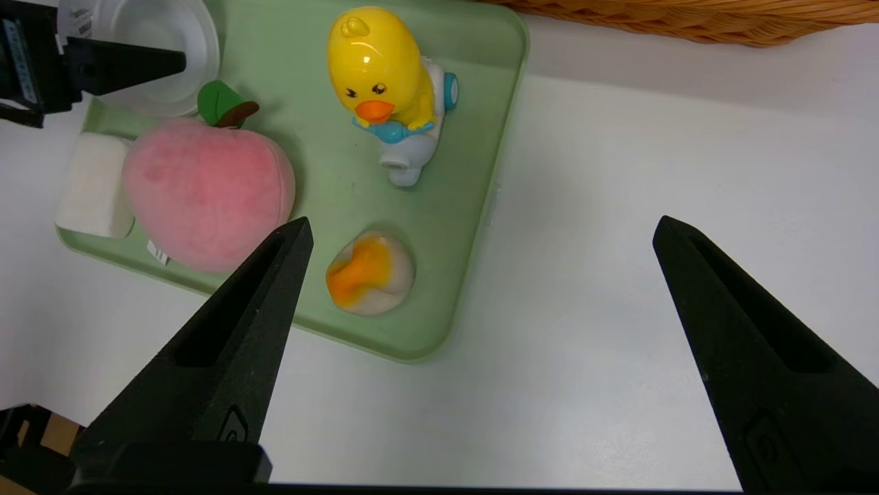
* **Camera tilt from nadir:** 16 degrees
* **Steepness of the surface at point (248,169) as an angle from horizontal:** 44 degrees
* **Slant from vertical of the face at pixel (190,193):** 69 degrees
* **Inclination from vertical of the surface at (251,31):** 90 degrees
